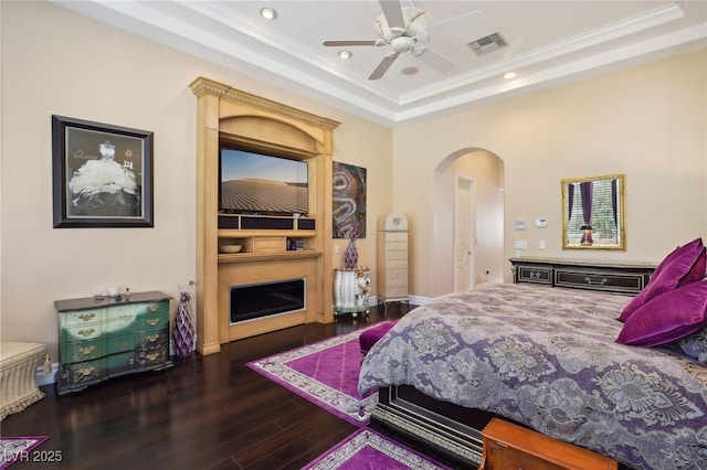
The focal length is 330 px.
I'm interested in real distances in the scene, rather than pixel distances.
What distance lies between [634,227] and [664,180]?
0.60 metres

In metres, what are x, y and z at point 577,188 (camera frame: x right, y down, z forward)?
(2.92, -0.61, 4.34)

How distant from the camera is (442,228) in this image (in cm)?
610

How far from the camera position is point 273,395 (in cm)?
270

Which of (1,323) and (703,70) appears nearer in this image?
(1,323)

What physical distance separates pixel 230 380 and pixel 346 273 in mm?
2360

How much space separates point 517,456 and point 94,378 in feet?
10.3

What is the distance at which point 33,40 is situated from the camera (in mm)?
2787

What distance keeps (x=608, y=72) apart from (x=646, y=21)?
69 cm

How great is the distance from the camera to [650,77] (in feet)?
12.7

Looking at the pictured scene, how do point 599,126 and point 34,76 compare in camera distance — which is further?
point 599,126

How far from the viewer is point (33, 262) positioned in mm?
2791

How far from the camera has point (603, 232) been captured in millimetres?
4160

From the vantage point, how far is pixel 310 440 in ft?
6.98

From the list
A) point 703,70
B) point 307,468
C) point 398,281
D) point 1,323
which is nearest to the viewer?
point 307,468

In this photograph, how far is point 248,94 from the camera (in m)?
3.84

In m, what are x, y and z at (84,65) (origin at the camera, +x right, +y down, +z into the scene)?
(-2.44, -1.54, 3.02)

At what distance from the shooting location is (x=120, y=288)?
3213mm

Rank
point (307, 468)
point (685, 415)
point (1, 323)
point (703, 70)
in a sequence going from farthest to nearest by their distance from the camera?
point (703, 70) > point (1, 323) > point (307, 468) > point (685, 415)

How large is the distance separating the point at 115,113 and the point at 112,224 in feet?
3.49

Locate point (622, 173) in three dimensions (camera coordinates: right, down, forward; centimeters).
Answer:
(328, -75, 405)

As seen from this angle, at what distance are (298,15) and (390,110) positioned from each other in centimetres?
265

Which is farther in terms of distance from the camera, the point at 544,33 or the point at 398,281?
the point at 398,281
